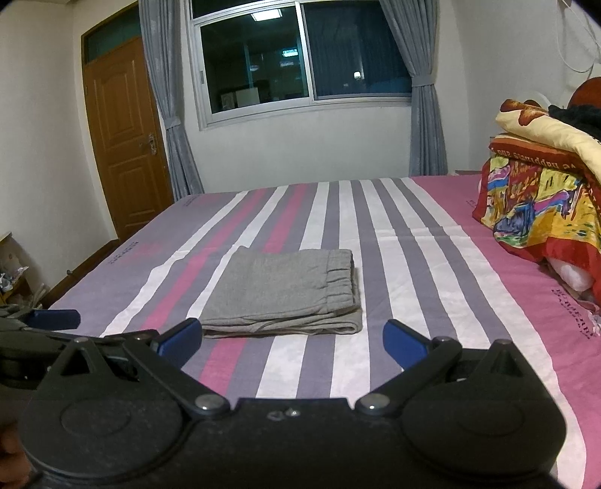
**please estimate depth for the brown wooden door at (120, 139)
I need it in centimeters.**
192.8

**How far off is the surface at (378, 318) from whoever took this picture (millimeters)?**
474

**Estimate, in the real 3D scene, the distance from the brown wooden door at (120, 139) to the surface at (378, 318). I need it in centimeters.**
250.1

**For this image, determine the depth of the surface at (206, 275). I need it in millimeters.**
677

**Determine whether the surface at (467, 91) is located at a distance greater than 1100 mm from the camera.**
yes

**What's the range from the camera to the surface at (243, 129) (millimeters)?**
1911

